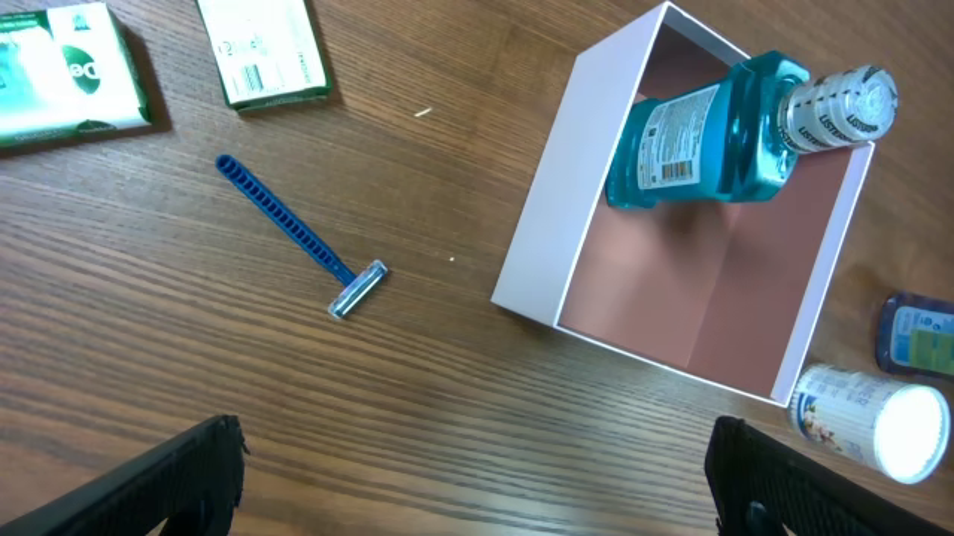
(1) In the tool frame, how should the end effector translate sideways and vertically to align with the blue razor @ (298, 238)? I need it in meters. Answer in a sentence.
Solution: It's 0.108 m left and 0.040 m down in the gripper's frame.
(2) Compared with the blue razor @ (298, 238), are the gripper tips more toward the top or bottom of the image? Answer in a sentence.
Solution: The gripper tips are closer to the bottom edge than the blue razor @ (298, 238).
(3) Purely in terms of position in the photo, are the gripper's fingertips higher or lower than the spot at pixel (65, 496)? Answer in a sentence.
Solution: The gripper's fingertips are higher in the photo.
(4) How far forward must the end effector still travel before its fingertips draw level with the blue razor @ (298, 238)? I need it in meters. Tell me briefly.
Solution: 0.199 m or so.
